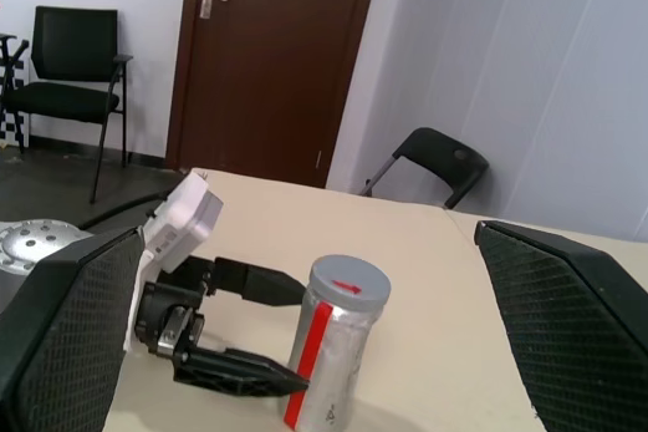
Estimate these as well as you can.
Please report the distance between the lens and the grey lid. (in m) Roughly is fine.
Answer: around 0.30 meters
Am I right that the grey lid is wider than 0.1 meters?
Answer: no
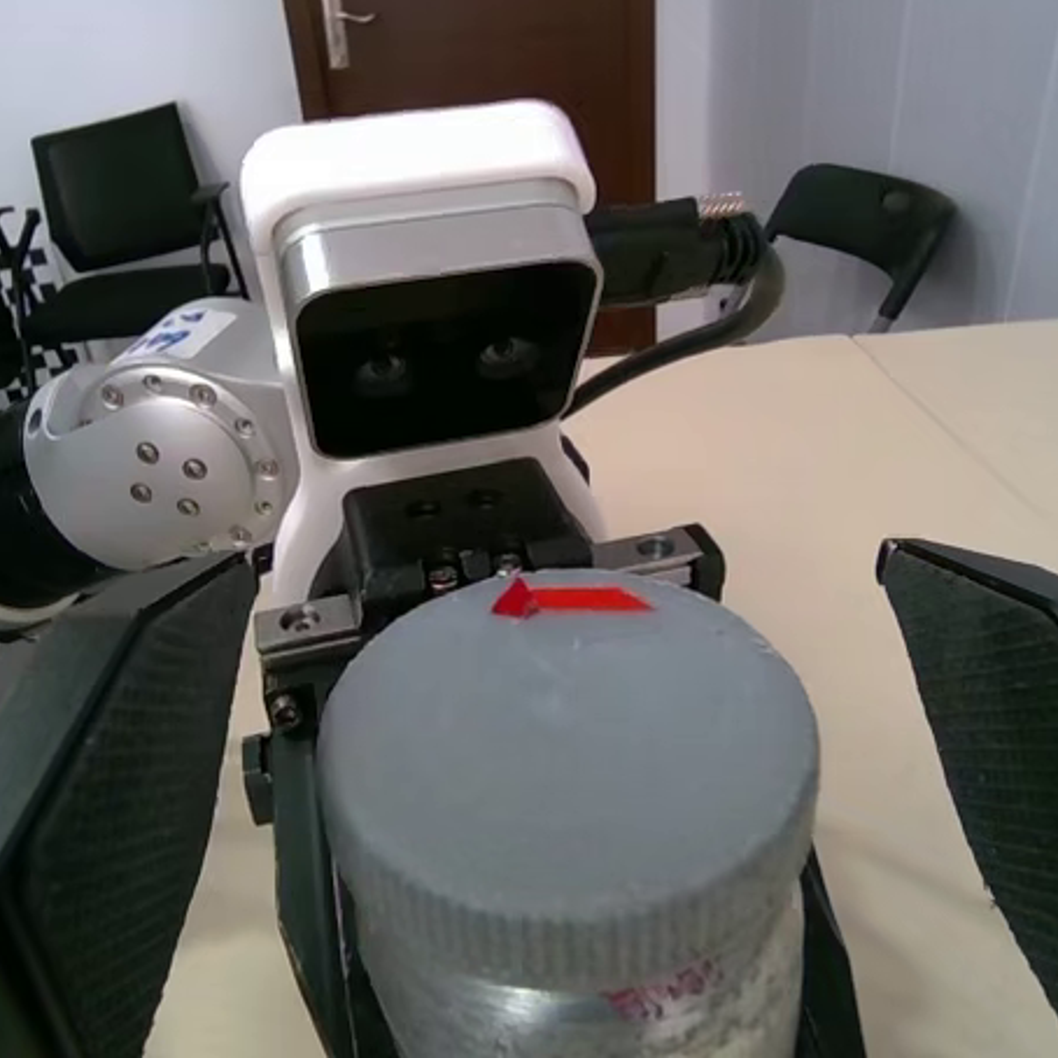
Please report the distance between the lens and the grey lid. (in m) Roughly is fine.
Answer: around 0.08 meters
